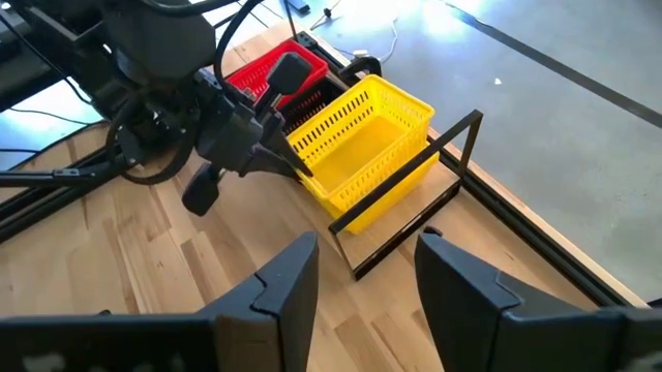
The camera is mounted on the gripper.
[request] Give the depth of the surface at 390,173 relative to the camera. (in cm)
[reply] About 44.8 centimetres.
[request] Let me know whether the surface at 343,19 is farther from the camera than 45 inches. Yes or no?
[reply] Yes
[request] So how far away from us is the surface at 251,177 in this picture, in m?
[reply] 0.592 metres or so.
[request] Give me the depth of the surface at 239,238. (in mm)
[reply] The depth is 530 millimetres.
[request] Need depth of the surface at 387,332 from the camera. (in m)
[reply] About 0.424 metres from the camera.
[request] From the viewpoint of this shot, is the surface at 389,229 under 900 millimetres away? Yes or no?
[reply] Yes
